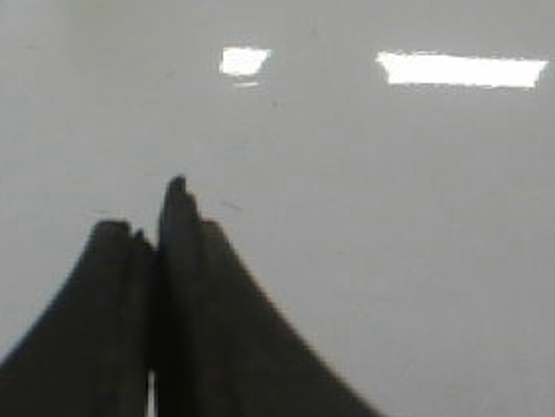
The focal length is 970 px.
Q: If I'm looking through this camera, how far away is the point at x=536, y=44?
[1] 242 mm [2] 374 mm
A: 2
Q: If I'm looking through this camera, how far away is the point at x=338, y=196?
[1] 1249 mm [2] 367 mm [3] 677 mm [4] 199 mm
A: 2
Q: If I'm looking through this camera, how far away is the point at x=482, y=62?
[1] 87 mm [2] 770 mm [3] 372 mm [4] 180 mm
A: 3
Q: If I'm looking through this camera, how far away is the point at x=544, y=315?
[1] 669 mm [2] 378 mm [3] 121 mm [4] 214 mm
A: 2
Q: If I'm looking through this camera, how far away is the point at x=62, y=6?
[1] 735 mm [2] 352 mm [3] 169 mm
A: 2
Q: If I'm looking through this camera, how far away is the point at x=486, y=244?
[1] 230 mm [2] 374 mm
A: 2
